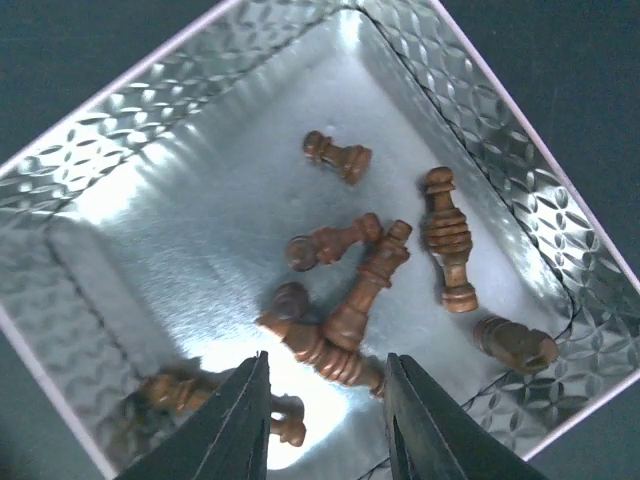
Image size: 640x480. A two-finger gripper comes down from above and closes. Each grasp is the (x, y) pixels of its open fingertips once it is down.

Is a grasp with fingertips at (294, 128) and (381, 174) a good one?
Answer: Yes

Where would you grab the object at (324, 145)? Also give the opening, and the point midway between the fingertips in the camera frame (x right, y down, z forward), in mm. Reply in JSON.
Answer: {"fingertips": [[314, 196], [354, 119]], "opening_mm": 37, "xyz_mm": [8, -35, 166]}

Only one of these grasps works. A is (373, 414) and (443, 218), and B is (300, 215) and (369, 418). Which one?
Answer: B

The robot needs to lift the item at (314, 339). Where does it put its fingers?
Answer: [[312, 393], [373, 192]]

